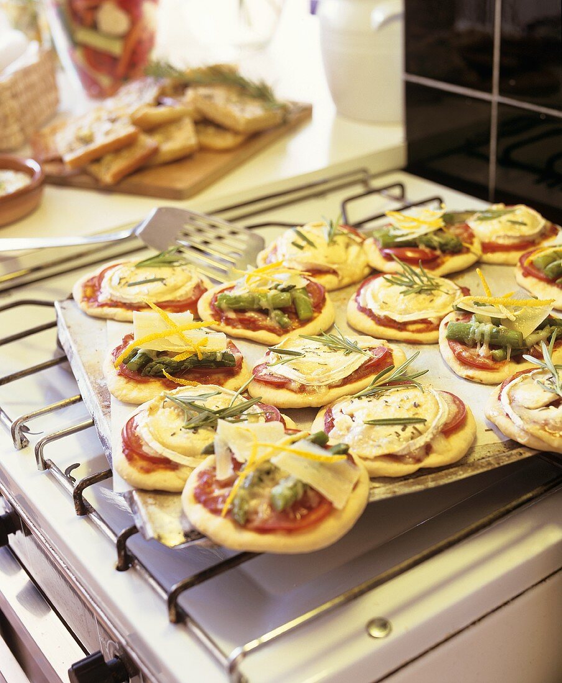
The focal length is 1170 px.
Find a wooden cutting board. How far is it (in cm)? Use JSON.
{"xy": [187, 168], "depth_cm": 110.0}
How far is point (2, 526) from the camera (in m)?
0.779
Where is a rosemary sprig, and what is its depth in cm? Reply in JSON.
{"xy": [217, 79], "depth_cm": 120.9}
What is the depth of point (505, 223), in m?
0.901
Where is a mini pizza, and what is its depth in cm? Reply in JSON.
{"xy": [275, 490], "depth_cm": 64.9}
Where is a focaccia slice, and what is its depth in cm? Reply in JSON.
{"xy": [123, 161], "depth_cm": 108.5}
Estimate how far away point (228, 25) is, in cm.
139.7
